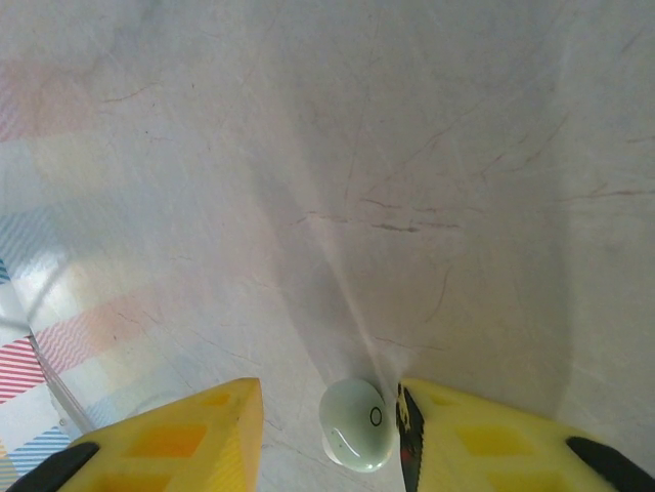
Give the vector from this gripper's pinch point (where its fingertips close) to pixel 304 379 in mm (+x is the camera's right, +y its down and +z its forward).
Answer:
(-7, 4, 26)

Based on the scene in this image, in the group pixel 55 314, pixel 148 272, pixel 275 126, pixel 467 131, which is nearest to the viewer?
pixel 467 131

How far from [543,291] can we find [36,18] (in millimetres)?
201

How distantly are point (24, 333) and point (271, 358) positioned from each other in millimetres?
591

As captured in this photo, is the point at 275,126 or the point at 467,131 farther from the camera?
the point at 275,126

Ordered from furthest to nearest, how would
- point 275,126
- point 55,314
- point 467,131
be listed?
point 55,314 → point 275,126 → point 467,131

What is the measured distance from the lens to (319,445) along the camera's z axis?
0.412 feet

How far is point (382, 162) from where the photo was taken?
0.245ft

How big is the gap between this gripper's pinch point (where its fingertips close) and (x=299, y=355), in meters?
0.02

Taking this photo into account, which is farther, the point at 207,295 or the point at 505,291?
the point at 207,295

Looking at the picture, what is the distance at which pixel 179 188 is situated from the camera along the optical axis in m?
0.13

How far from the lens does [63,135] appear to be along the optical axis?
18.3 cm

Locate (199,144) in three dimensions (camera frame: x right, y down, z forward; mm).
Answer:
(-35, -29, 112)

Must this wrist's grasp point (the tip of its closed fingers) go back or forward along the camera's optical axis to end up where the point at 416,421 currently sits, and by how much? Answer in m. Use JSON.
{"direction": "back", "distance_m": 0.018}

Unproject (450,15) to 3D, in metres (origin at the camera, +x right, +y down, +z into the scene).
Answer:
(0.019, -0.034, 0.058)

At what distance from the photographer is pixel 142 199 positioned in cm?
14.9

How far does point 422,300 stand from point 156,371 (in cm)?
18.1

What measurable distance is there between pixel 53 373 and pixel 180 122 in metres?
0.52

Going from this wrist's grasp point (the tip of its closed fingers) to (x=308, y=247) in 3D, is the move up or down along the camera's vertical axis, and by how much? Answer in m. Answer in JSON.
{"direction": "up", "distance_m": 0.035}

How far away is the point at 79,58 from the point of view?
0.14 metres

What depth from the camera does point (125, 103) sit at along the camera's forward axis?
133 mm

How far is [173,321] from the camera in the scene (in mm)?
172

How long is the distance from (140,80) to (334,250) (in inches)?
3.28

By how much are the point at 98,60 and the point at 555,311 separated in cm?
15.2

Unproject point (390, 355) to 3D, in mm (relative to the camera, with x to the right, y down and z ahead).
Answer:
(15, 24, 91)

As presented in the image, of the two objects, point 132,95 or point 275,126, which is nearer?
point 275,126

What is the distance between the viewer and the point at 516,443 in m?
0.07
